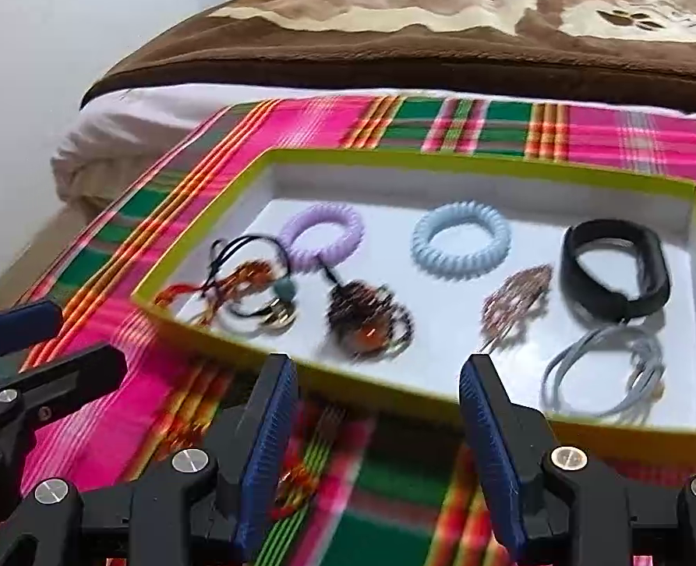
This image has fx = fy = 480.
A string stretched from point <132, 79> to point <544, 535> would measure 83 centimeters.
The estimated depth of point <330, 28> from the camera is 74 centimeters.
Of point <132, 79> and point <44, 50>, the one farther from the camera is point <44, 50>.
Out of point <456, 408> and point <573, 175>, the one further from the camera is point <573, 175>.
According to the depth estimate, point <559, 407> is 18 centimeters from the camera.
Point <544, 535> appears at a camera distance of 6 centimeters.
